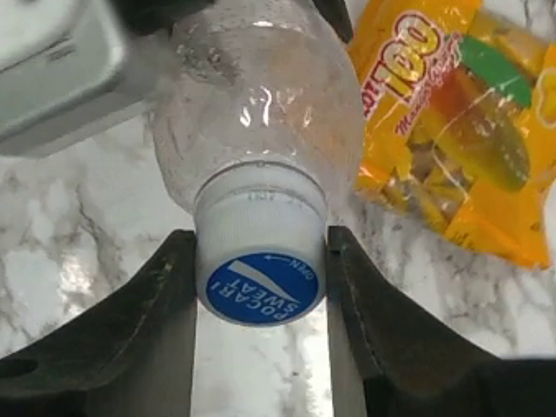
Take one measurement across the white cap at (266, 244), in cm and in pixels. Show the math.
Physical size ≈ 2.6 cm
Opposite edges: (198, 244), (324, 244)
Size in the image = 324 - 198 = 126 px
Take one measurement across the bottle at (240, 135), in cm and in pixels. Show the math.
Physical size ≈ 5.8 cm
Opposite edges: (155, 116), (357, 161)
Size in the image = √((357 - 155)² + (161 - 116)²) = 207 px
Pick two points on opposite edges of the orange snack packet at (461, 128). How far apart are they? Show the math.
Physical size ≈ 12.9 cm
Opposite edges: (416, 214), (516, 25)
Size in the image = √((516 - 416)² + (214 - 25)²) = 214 px
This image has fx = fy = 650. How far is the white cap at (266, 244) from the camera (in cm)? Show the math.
Depth = focal length × physical size / size in the image = 650 × 2.6 / 126 = 13.4 cm
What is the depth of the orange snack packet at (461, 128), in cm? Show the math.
Depth = focal length × physical size / size in the image = 650 × 12.9 / 214 = 39.2 cm
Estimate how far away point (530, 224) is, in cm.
38.6
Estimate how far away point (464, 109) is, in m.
0.377
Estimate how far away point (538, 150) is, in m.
0.376
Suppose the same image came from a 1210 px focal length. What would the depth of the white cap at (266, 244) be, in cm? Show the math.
Depth = focal length × physical size / size in the image = 1210 × 2.6 / 126 = 25.0 cm
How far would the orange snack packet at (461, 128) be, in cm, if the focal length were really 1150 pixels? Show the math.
Depth = focal length × physical size / size in the image = 1150 × 12.9 / 214 = 69.3 cm
